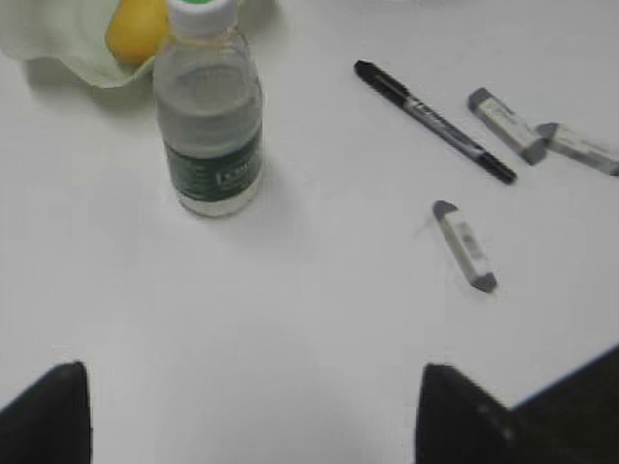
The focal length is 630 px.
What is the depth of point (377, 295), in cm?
39.0
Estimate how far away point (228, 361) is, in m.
0.373
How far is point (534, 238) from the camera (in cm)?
40.5
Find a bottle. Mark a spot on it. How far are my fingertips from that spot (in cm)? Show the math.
Where the fingertips would meet: pixel (252, 427), depth ≈ 12.0 cm
Bottle: pixel (208, 107), depth ≈ 31.6 cm
Forward = object depth − fingertip depth = 31.6 − 12.0 = 19.6 cm
Right of the fingertips ≈ -1.7 cm
Down from the fingertips ≈ -10.1 cm
Straight-line distance = √(forward² + right² + down²) = √(19.6² + (-1.7)² + (-10.1)²) = 22.1 cm
